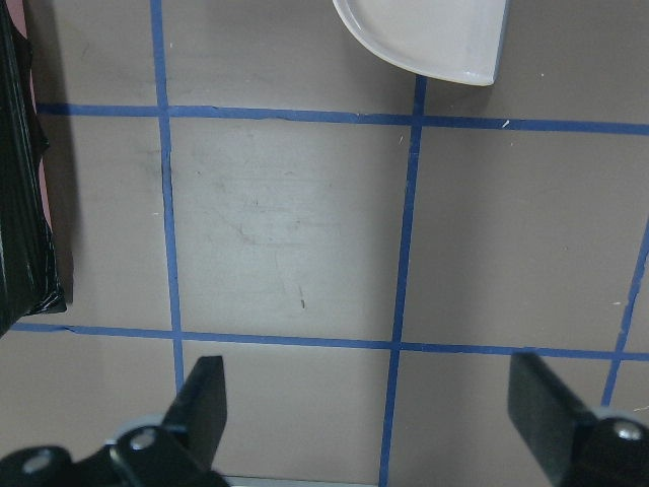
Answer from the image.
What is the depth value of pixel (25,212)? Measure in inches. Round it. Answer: Around 17 in.
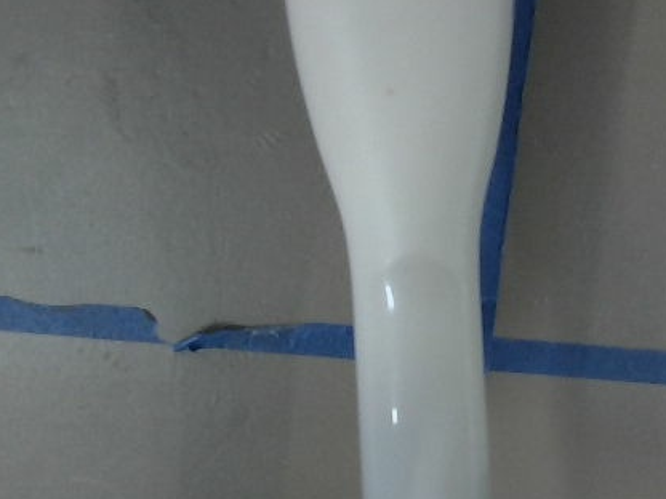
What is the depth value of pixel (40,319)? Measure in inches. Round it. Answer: Around 8 in.
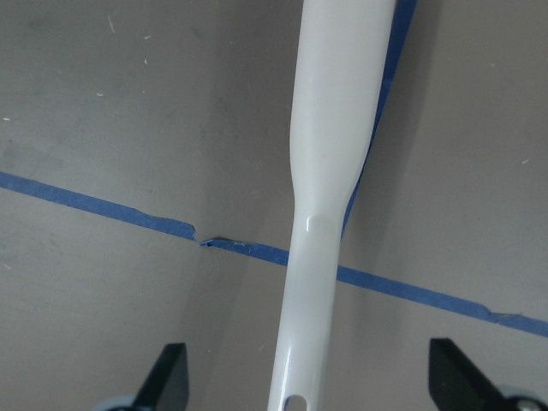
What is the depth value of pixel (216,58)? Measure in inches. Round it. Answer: Around 9 in.
